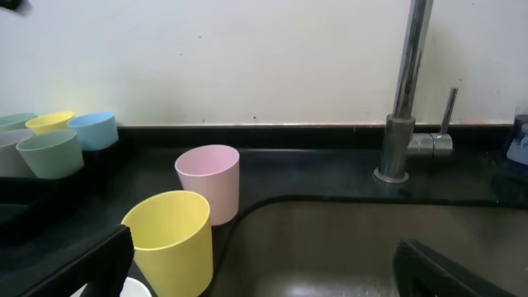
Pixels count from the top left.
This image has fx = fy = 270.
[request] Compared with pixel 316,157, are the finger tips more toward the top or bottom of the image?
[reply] The finger tips are nearer the bottom of the image than pixel 316,157.
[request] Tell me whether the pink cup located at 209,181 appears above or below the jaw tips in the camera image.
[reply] In the camera image, the pink cup located at 209,181 is above the jaw tips.
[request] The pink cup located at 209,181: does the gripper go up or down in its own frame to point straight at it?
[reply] Shift down.
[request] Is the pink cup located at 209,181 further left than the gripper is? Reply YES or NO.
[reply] YES.
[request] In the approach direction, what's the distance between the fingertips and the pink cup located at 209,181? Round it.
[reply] Around 7 inches to go.
